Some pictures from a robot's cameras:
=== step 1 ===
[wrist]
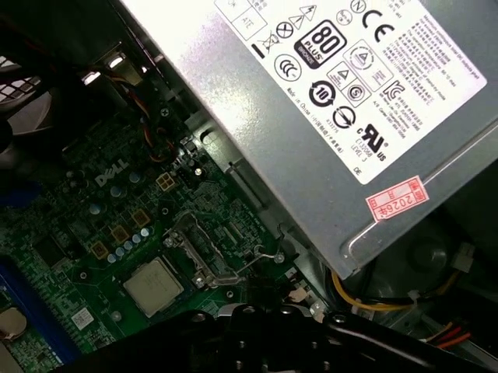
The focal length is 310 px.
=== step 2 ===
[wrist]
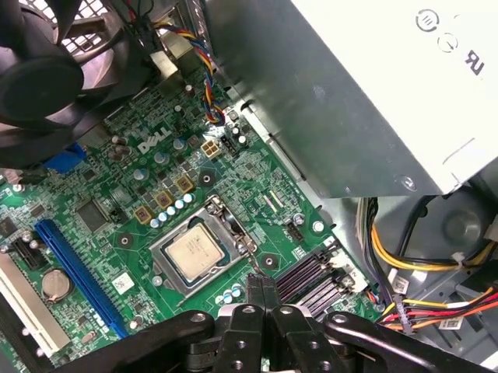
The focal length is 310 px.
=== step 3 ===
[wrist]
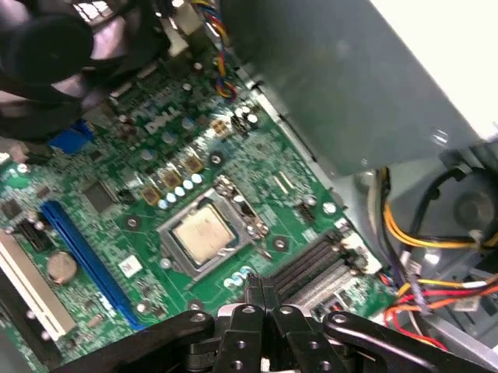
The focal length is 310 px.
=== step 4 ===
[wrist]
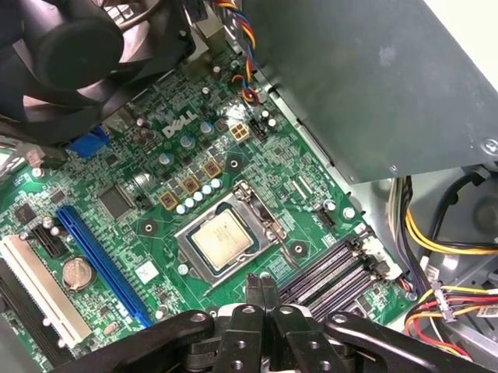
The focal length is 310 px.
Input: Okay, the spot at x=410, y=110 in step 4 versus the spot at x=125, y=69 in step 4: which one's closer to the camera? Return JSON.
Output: {"answer": "spot at x=410, y=110 in step 4"}
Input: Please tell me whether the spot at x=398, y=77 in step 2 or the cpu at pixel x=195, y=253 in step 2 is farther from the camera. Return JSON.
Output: {"answer": "cpu at pixel x=195, y=253 in step 2"}
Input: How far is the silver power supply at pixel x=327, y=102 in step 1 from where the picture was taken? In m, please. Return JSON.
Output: {"answer_m": 0.079}
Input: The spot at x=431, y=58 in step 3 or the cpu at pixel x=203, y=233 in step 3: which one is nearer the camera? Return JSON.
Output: {"answer": "spot at x=431, y=58 in step 3"}
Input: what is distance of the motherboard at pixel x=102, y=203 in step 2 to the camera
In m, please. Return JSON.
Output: {"answer_m": 0.226}
